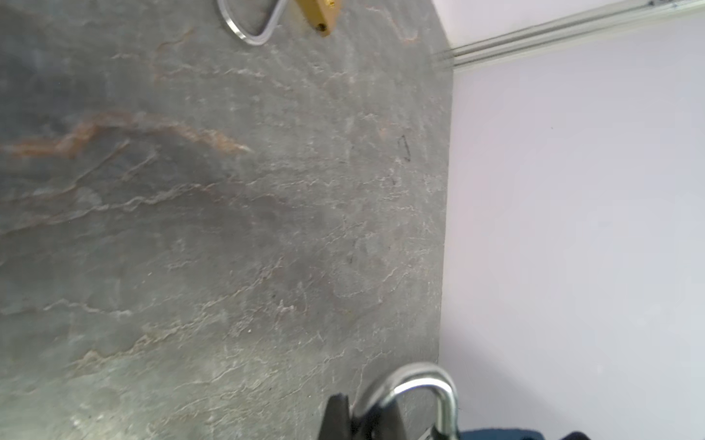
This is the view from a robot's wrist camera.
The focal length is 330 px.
Question: I'd like to know which is nearer the camera: the point at (416, 208) or the point at (138, 381).
Answer: The point at (138, 381).

Question: is the point at (343, 235) closer than 14 centimetres to the camera
Answer yes or no.
Answer: No.

Question: I'd like the distance from the camera to the point at (680, 368). [centimetres]
Answer: 50.5 centimetres.

